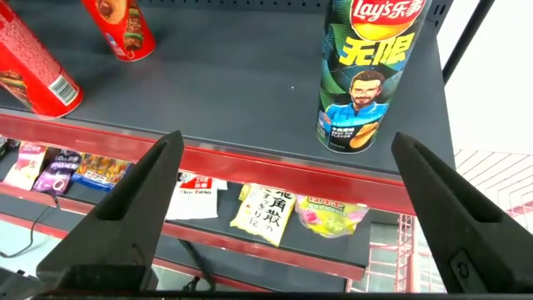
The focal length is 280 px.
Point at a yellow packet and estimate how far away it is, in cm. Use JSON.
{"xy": [330, 217], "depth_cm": 60.2}
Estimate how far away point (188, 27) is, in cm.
48.8
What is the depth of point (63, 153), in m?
0.885
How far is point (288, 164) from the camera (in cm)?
30.1
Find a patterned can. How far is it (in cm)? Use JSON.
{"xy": [115, 13], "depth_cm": 38.0}
